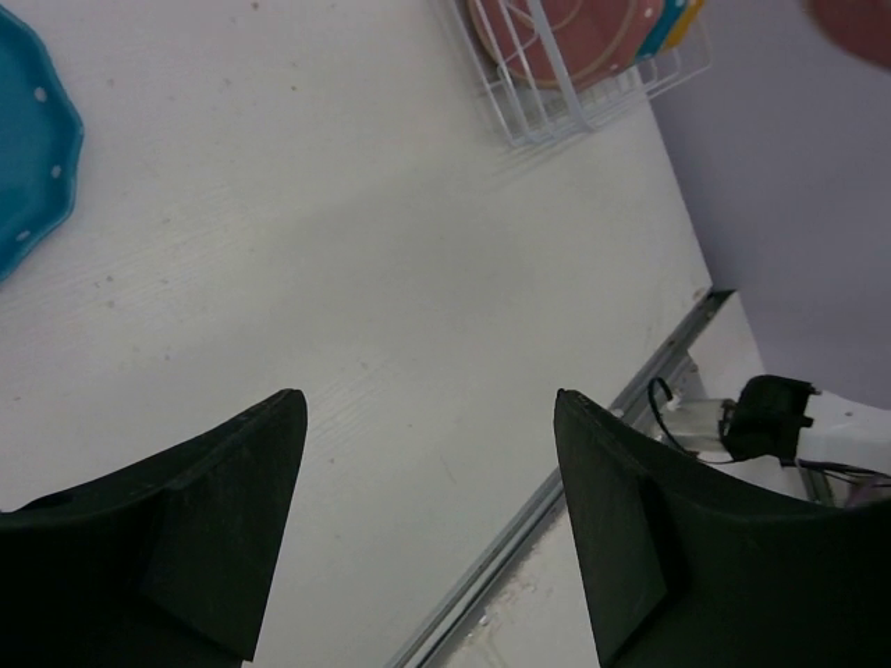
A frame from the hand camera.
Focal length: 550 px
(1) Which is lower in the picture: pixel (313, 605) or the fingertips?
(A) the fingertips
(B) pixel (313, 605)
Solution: B
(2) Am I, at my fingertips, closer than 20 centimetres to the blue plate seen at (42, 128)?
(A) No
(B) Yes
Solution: A
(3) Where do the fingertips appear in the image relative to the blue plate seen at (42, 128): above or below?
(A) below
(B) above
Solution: A
